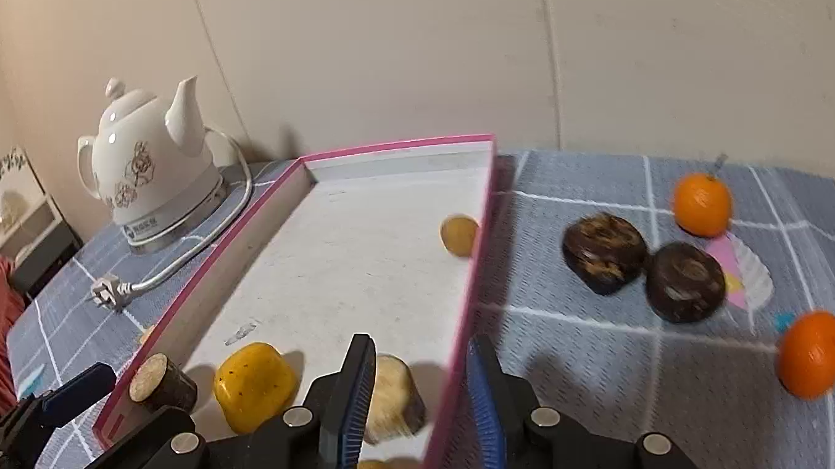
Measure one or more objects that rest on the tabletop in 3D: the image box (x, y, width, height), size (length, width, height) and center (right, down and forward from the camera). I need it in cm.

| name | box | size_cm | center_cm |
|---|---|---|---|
| dark brown mushroom | [646, 242, 80, 82] | [4.2, 3.4, 2.3] | [12.8, 2.6, 15.1] |
| dark brown mushroom | [562, 213, 86, 82] | [4.4, 3.2, 2.6] | [9.7, 1.3, 17.9] |

